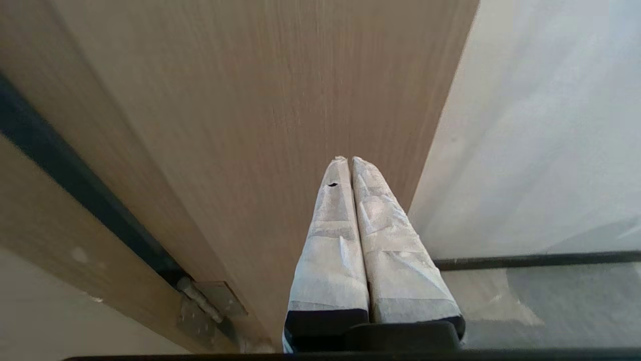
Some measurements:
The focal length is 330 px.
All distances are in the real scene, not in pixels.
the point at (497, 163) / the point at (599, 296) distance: 20.3 inches
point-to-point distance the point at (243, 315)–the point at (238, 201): 14.4 inches
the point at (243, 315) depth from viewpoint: 23.0 inches
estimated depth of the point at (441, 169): 19.5 inches
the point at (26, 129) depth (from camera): 8.5 inches
